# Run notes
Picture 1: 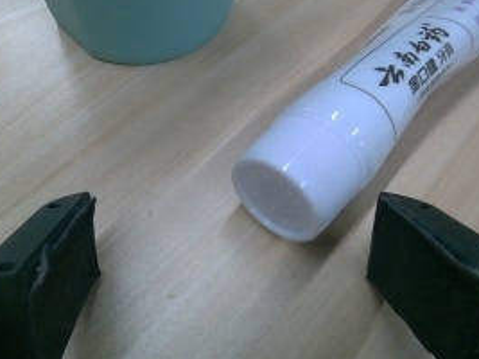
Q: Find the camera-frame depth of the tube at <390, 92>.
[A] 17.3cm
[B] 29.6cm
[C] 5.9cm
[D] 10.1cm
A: [D]
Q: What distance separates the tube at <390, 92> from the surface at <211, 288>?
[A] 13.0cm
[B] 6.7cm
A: [B]
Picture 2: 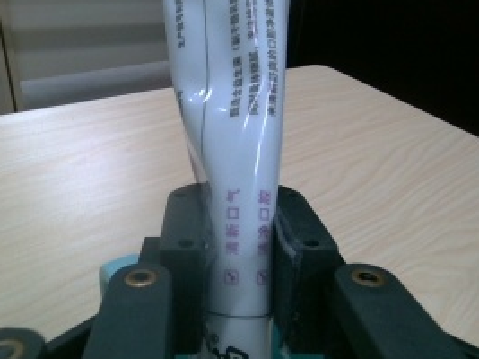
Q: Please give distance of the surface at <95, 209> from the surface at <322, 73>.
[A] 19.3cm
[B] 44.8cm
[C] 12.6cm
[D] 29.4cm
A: [B]
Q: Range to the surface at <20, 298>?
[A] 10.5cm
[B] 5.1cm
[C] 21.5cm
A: [C]
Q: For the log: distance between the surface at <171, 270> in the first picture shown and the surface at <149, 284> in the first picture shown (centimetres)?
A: 0.7cm
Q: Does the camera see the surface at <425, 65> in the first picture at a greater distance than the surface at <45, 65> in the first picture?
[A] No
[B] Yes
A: [A]
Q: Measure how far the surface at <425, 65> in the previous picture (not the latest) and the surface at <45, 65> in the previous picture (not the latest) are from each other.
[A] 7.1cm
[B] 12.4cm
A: [B]
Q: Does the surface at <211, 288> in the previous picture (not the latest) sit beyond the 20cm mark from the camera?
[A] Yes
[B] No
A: [B]
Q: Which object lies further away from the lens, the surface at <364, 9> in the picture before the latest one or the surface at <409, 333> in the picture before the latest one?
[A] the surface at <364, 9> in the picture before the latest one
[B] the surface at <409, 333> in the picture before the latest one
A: [A]
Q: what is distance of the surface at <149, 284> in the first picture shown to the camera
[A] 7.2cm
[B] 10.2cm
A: [B]
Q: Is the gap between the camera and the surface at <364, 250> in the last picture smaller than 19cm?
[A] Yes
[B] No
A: [B]
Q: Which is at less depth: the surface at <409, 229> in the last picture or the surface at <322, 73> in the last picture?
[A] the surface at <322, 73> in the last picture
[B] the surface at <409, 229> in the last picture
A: [B]
